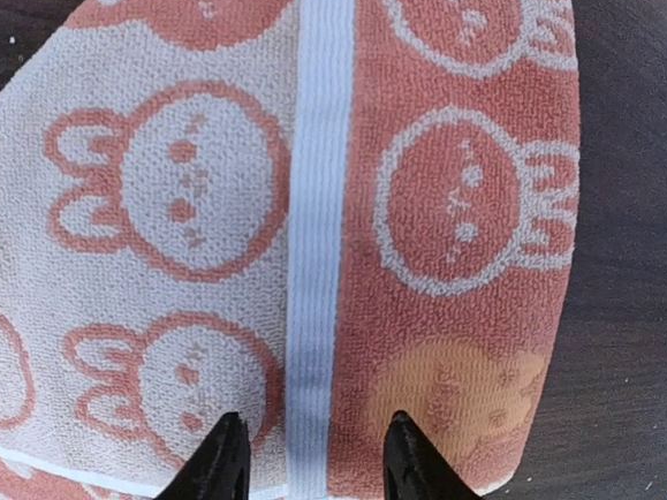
**What is the distance that the fingertips are from the towel at (270, 191), in m? Roughly is fine. Tell me briefly.**
The straight-line distance between the gripper tips and the towel at (270, 191) is 0.06m.

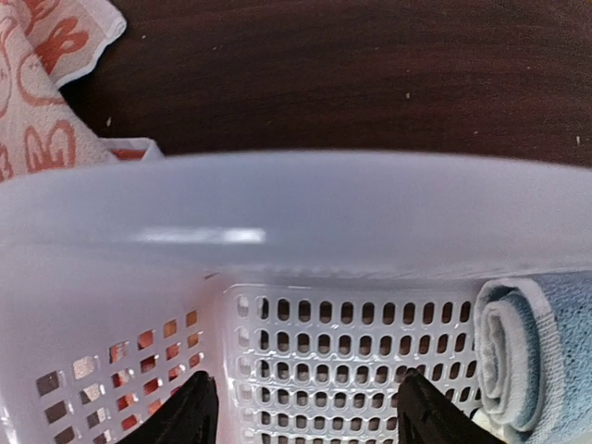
**What is the distance that the fingertips are from the blue towel at (533, 323), in m? Roughly is fine. Tell me briefly.**
The straight-line distance between the gripper tips and the blue towel at (533, 323) is 0.08m.

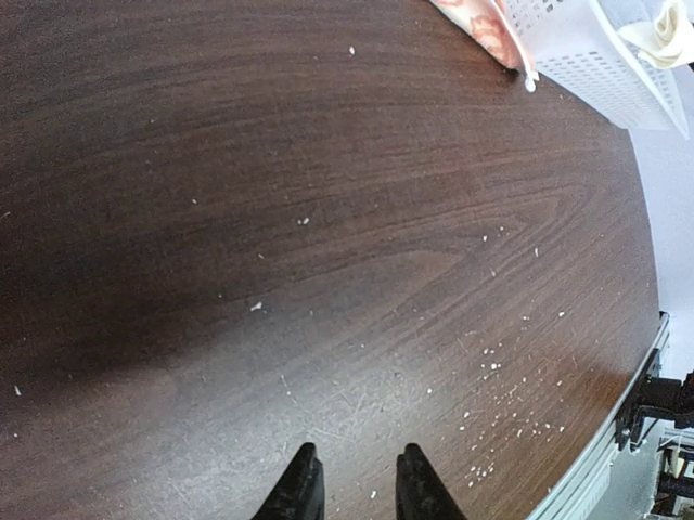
**What is the distance that the fingertips are from the cloth at (483, 18), in m? Roughly is fine. Tell me briefly.**
The straight-line distance between the gripper tips and the cloth at (483, 18) is 0.31m.

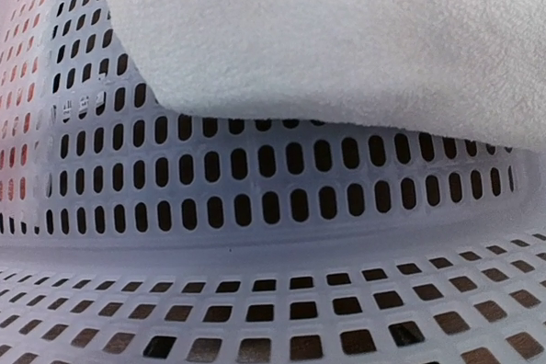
**What is the distance that the fingertips are from the white perforated basket at (164, 253), in m? Roughly is fine. Tell me briefly.**
The straight-line distance between the gripper tips and the white perforated basket at (164, 253) is 0.06m.

